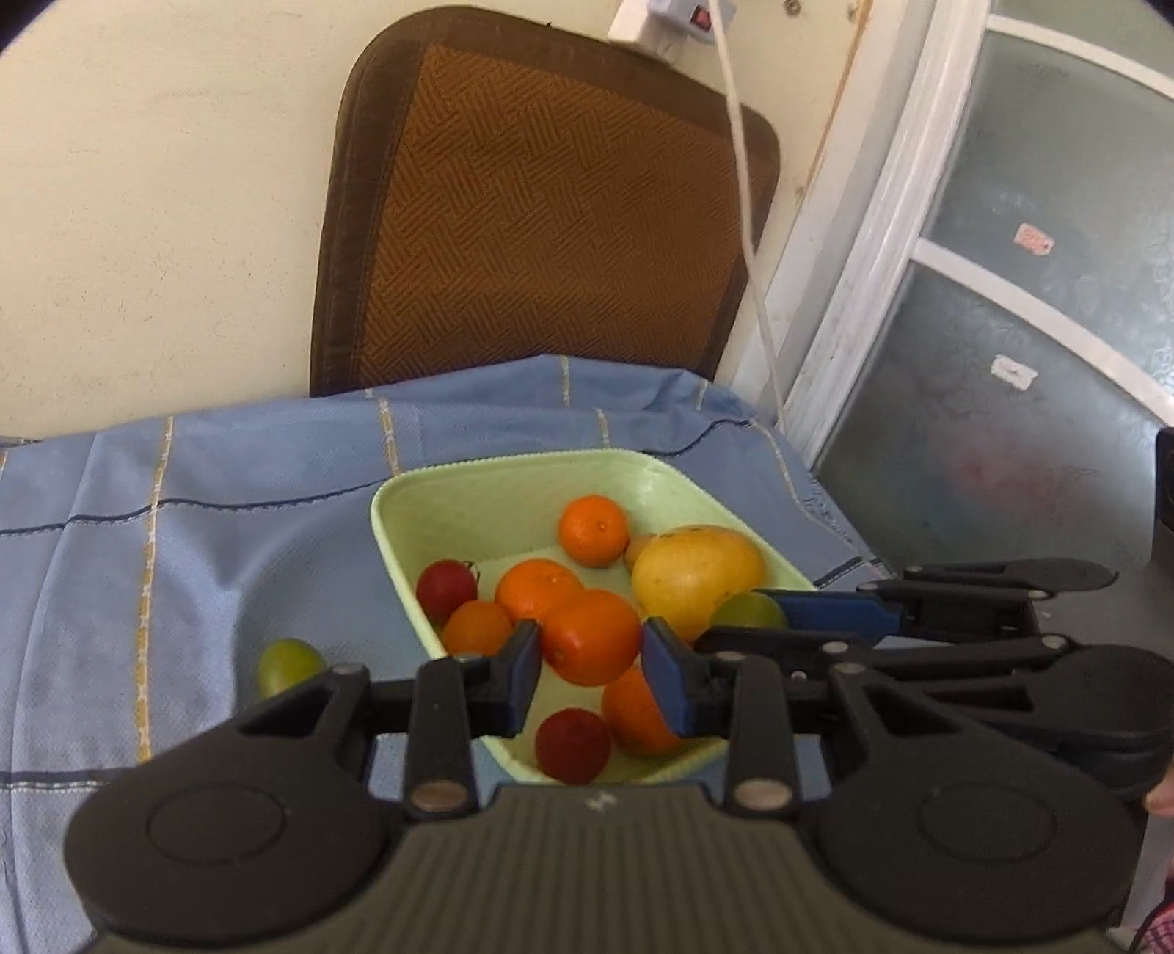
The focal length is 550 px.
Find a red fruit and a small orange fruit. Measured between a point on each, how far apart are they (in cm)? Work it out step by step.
Red fruit: pixel (446, 584), depth ≈ 22.2 cm
Small orange fruit: pixel (593, 525), depth ≈ 28.2 cm
Difference across the image ≈ 6.5 cm
Depth difference = 28.2 − 22.2 = 6.0 cm
Total distance = √(difference across the image² + depth difference²) = √(6.5² + 6.0²) = 8.8 cm
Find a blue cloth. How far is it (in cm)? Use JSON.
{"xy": [165, 548], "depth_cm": 21.4}
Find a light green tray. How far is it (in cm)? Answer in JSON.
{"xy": [495, 511], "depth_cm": 27.5}
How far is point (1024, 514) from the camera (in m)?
0.363
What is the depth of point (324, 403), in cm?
32.2
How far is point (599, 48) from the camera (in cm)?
27.1
